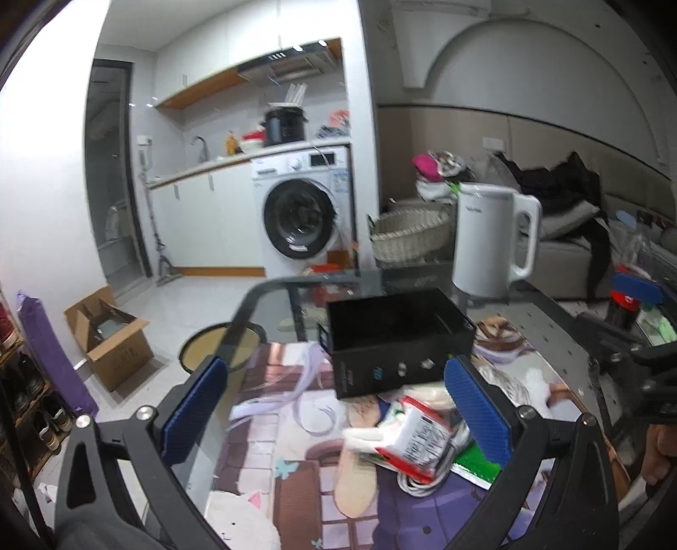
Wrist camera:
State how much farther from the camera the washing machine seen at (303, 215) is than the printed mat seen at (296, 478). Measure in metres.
1.36
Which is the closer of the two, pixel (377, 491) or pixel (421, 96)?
pixel (377, 491)
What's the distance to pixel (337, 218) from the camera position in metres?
1.46
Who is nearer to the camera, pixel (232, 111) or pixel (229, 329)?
pixel (229, 329)
